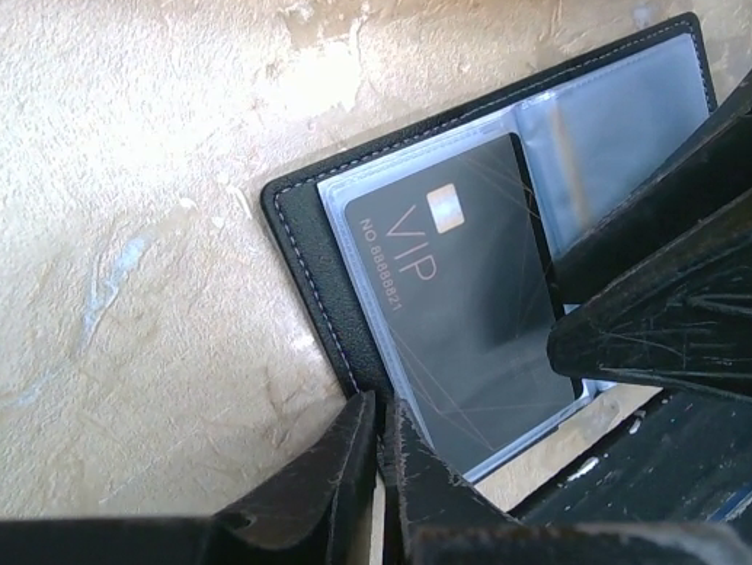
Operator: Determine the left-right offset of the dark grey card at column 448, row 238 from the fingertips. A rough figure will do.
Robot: For the dark grey card at column 448, row 238: 19 millimetres to the right.
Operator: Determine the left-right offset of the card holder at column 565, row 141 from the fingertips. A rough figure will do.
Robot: For the card holder at column 565, row 141: 54 millimetres to the right.
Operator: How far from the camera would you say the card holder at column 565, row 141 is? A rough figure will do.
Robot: Estimated at 166 millimetres.
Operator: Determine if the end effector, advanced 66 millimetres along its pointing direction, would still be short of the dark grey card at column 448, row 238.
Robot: No
